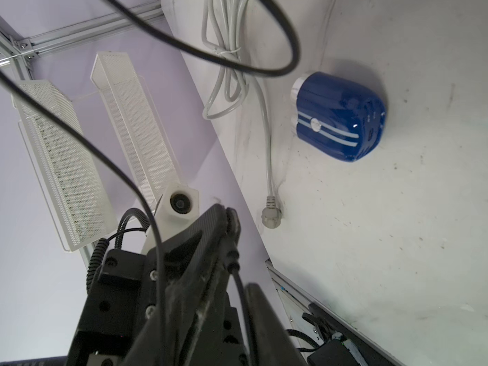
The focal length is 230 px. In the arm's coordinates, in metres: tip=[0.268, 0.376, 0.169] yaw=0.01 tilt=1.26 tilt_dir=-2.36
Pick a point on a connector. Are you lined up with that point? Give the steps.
Connector: at (272, 214)
Going straight down, the gripper lands at: (486, 150)
Error right in the image ≈ -0.034 m
Error up in the image ≈ -0.279 m
Image right, in the arm's axes = (cos(yaw), sin(yaw)) = (cos(0.01), sin(0.01)) = (1.000, 0.010)
Image up, in the arm's axes = (-sin(yaw), cos(yaw)) = (-0.010, 1.000)
Move = error right × image right + error up × image up = -0.034 × (1.000, 0.010) + (-0.279) × (-0.010, 1.000) = (-0.031, -0.279) m
Target = tip + move = (0.268, 0.376) + (-0.031, -0.279) = (0.237, 0.097) m
Length of the move = √((-0.031)² + (-0.279)²) = 0.281 m
Lined up (within 0.02 m)? 0.281 ≥ 0.02, so no
